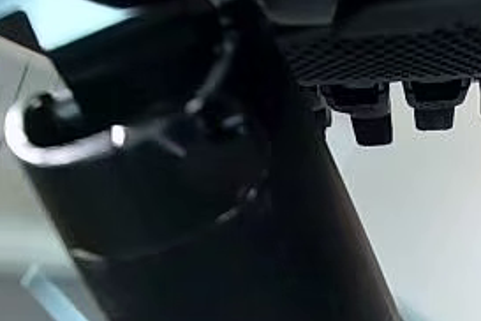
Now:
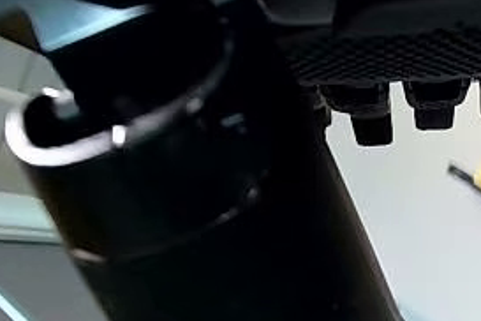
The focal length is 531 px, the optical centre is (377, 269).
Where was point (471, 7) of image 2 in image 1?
on the gripper
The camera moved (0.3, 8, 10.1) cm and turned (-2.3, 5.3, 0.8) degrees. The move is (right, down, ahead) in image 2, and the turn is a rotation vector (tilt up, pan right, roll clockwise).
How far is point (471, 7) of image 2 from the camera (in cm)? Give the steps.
Same point in image 1: it moves with the camera, so can't triangulate
Depth ~ 6.4 cm
